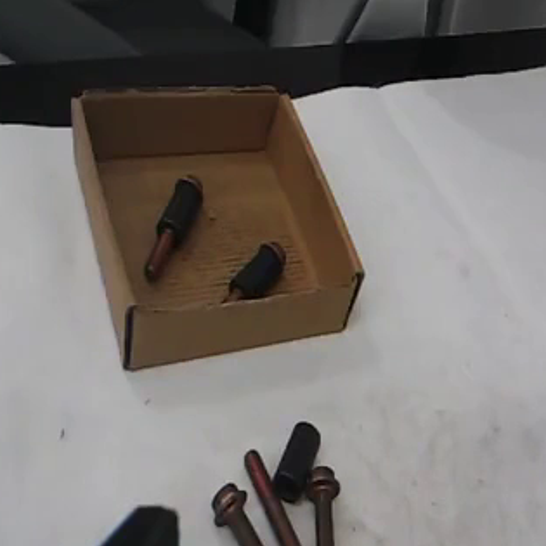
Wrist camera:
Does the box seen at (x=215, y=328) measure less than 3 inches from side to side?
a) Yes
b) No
b) No
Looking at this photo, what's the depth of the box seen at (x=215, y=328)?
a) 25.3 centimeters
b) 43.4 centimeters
b) 43.4 centimeters
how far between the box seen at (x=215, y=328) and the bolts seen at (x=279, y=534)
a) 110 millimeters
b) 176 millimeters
a) 110 millimeters
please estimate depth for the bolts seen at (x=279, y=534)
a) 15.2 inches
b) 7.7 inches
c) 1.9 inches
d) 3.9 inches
a) 15.2 inches
